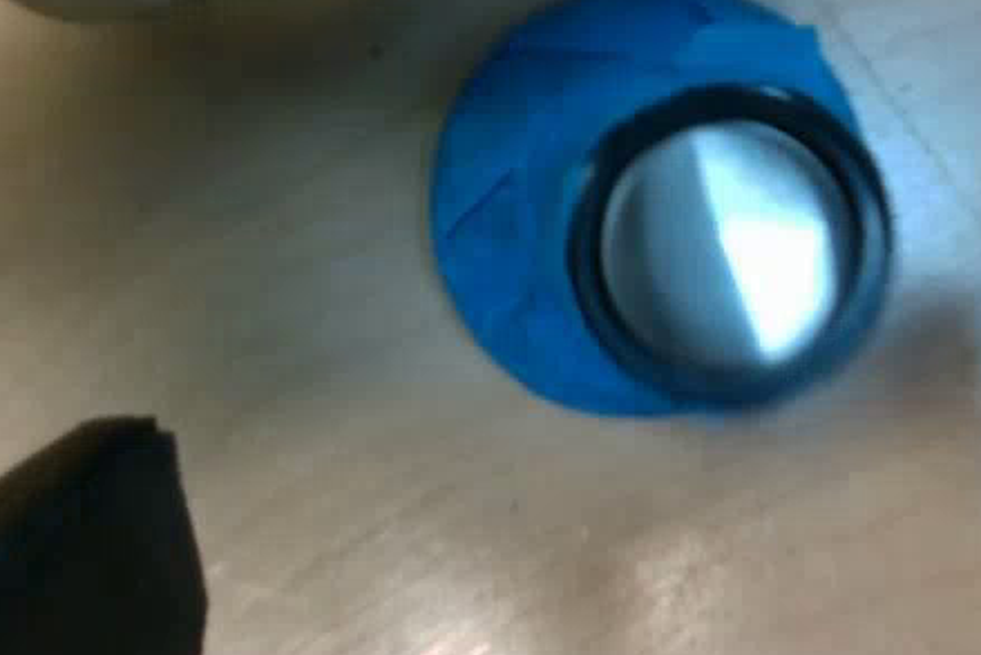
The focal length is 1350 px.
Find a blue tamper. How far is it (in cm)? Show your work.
Pixel: (541, 206)
Edge pixels: (559, 3), (744, 410)
Span in pixels = √((744 - 559)² + (410 - 3)²) = 447 px
Physical span ≈ 5.1 cm
Distance from the camera = focal length × physical span / span in pixels = 1350 × 5.1 / 447 = 15.4 cm
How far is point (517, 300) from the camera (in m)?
0.152
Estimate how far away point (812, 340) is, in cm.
15.3
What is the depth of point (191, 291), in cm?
16.0
